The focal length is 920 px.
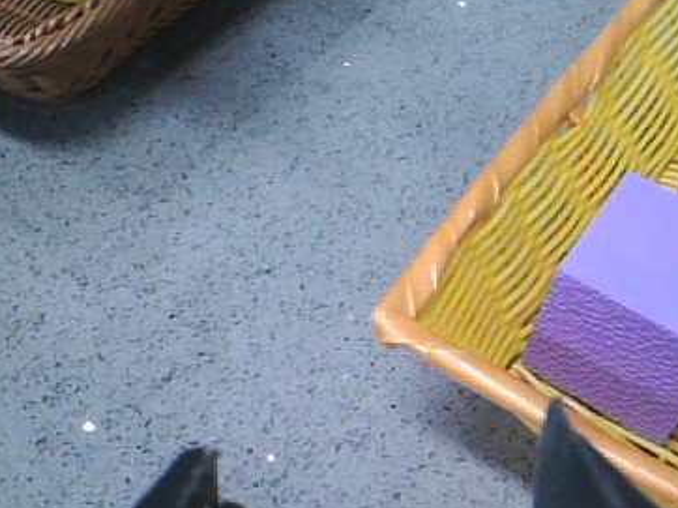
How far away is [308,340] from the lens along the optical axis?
0.39 meters

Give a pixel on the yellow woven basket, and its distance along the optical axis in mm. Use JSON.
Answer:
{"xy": [596, 109], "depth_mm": 400}

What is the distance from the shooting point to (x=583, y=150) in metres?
0.39

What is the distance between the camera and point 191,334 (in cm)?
39.1

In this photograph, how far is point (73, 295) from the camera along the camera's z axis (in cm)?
40.7

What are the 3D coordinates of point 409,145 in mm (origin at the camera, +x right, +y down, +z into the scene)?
(35, -54, 460)

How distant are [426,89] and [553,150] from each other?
127 mm

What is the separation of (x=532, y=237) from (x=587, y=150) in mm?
56

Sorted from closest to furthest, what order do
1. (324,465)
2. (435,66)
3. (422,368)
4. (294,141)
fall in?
(324,465), (422,368), (294,141), (435,66)

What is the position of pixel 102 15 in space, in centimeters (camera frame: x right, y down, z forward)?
(-10.9, -10.9, 42.9)

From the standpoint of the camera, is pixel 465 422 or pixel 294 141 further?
pixel 294 141

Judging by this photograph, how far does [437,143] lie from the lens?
46.1 cm

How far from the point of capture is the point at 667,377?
1.001ft

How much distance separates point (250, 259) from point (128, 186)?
77mm

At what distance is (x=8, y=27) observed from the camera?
510mm

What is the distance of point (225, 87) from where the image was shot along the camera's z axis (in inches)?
19.37

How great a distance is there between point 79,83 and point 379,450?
9.65 inches

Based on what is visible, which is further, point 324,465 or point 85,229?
point 85,229
